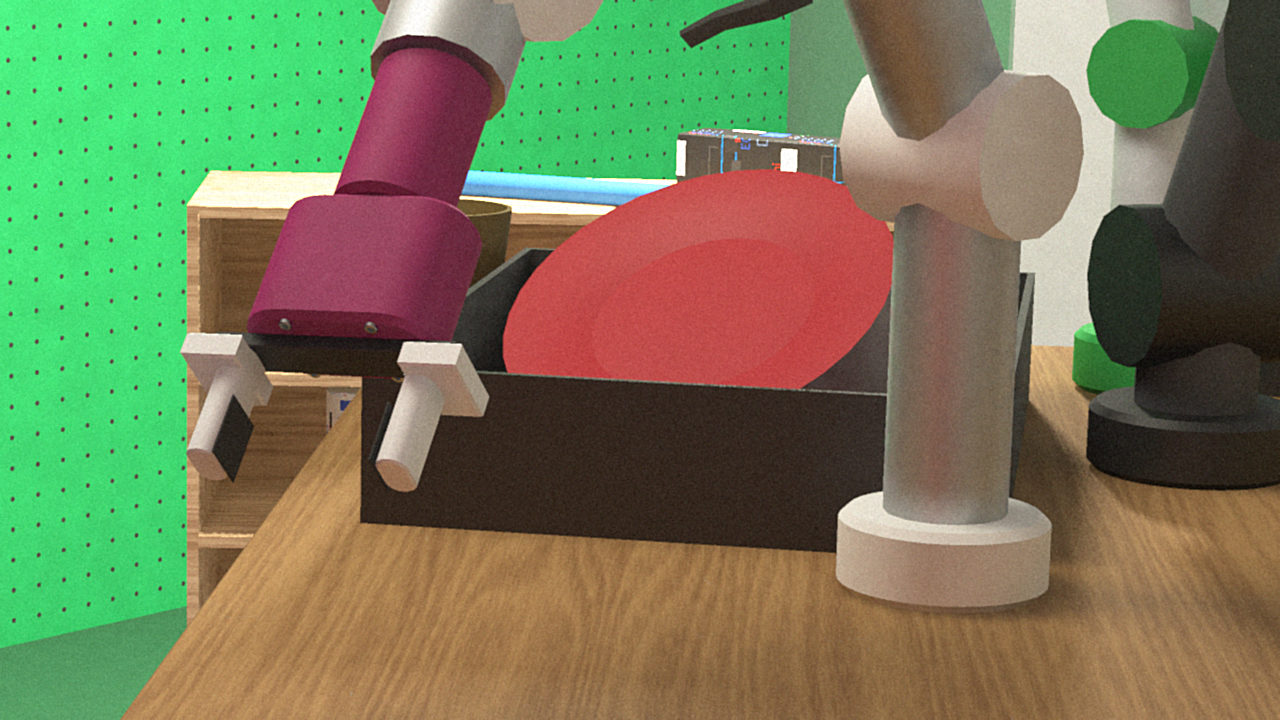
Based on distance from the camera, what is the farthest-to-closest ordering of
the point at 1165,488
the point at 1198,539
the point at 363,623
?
the point at 1165,488, the point at 1198,539, the point at 363,623

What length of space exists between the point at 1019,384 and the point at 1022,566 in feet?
0.823

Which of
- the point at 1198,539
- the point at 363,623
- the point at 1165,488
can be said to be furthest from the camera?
the point at 1165,488

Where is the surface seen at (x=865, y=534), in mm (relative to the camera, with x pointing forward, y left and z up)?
(1321, -97, -75)

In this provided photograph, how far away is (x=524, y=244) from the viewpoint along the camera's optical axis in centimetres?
336.3

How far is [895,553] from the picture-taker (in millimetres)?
1311

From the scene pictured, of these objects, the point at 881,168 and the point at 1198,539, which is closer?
the point at 881,168

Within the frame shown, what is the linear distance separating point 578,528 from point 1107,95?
1.701ft

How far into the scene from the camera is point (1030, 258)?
507.0 cm

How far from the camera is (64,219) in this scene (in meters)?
4.537

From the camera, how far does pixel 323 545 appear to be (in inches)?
55.14

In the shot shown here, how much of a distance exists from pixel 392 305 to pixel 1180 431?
59.0cm

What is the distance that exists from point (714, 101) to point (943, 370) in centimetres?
431.5

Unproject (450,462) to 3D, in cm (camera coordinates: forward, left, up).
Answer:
(143.3, 8.8, -4.8)

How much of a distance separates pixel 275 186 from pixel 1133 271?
5.817 ft

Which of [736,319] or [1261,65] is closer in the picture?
[1261,65]

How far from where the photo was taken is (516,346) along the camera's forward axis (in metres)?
1.606

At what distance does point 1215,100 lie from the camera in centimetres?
151.3

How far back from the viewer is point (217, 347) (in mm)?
1108

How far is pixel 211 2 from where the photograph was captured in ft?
15.379

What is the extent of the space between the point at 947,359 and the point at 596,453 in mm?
193

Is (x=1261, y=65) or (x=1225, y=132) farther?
(x=1225, y=132)

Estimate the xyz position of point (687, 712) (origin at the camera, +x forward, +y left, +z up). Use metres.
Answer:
(1.160, -0.018, -0.133)
